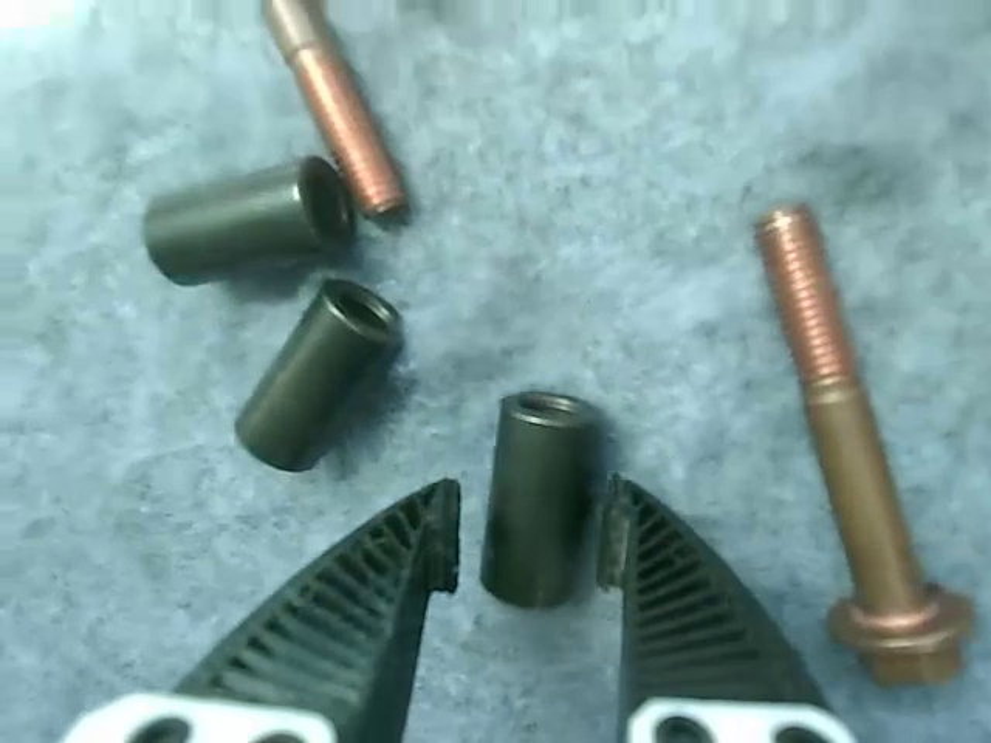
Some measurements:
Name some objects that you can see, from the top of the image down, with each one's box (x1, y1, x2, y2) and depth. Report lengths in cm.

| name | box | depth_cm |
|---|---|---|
| copper bolt | [263, 0, 407, 217] | 11.7 |
| dark metal cylinder | [144, 156, 355, 285] | 11.7 |
| copper bolt | [756, 206, 974, 684] | 10.4 |
| dark metal cylinder | [235, 280, 401, 472] | 12.0 |
| dark metal cylinder | [480, 392, 601, 608] | 11.4 |

